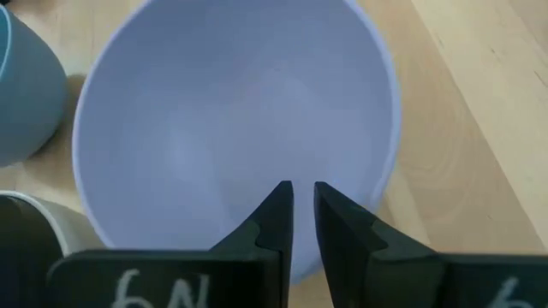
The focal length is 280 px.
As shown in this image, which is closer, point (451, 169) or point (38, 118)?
point (451, 169)

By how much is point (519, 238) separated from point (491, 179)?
31mm

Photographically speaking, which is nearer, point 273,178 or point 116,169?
point 116,169

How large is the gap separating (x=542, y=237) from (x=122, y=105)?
0.230 meters

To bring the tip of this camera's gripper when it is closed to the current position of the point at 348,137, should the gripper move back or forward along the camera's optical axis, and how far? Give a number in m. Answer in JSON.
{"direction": "forward", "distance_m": 0.041}

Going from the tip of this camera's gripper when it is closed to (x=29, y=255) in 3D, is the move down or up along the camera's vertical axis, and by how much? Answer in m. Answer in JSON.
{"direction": "down", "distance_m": 0.031}

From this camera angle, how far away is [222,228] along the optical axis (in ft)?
0.563

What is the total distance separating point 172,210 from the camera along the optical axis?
0.534 ft

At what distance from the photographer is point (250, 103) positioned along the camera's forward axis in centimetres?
18.8

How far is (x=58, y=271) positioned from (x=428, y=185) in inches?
6.62

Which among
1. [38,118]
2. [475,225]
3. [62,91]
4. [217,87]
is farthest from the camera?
[62,91]

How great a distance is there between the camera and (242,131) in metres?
0.189

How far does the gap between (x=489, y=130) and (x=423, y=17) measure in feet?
0.286

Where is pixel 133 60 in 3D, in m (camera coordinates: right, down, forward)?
(-0.080, -0.053, 0.158)

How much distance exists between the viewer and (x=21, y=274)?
0.410ft

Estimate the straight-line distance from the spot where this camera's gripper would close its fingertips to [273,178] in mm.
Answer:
68

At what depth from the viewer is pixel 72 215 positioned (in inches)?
6.32

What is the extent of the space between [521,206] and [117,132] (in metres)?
0.219

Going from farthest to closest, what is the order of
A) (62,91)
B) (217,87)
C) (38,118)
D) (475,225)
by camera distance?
(62,91)
(38,118)
(217,87)
(475,225)

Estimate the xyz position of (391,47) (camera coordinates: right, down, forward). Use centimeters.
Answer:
(8.1, -7.2, 18.8)

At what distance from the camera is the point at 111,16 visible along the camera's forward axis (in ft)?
0.973

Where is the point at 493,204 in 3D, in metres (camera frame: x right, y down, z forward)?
(0.116, 0.027, 0.145)

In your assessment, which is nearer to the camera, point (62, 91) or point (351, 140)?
point (351, 140)

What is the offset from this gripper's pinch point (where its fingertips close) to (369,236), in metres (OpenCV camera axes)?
(0.012, 0.001, -0.044)

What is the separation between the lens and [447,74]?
0.560ft

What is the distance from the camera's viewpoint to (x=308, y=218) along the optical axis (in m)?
0.155

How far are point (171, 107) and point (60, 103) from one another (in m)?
0.136
